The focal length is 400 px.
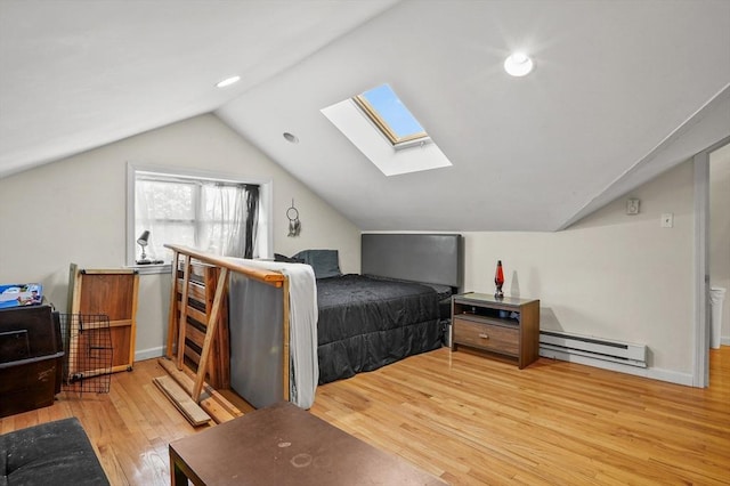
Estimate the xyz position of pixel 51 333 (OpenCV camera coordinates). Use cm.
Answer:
(-213, 62, 273)

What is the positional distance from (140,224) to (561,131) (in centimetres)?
379

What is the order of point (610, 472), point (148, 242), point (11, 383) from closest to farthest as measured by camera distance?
point (610, 472) < point (11, 383) < point (148, 242)

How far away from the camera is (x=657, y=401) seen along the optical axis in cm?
283

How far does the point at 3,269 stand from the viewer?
3104mm

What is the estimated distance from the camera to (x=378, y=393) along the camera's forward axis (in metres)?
2.99

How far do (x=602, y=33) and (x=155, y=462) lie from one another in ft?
10.3

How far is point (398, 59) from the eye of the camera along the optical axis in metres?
2.64

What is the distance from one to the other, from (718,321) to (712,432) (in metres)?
2.30

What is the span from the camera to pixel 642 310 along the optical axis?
332 cm

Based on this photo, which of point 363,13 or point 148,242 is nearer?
point 363,13

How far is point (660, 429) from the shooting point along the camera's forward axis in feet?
7.91

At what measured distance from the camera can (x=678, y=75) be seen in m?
2.04

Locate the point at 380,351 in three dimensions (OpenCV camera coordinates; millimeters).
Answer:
(138, 980, 3598)

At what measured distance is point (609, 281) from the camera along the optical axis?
11.4 feet

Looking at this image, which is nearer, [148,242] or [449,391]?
[449,391]

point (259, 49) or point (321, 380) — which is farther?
point (321, 380)

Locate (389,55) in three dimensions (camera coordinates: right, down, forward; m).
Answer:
(0.16, -1.24, 2.64)

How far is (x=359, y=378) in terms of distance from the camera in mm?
3301

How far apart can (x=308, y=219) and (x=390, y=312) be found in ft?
6.15

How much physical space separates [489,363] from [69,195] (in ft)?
13.0

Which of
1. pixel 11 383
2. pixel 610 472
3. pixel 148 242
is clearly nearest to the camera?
pixel 610 472

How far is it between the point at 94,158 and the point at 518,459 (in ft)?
13.0
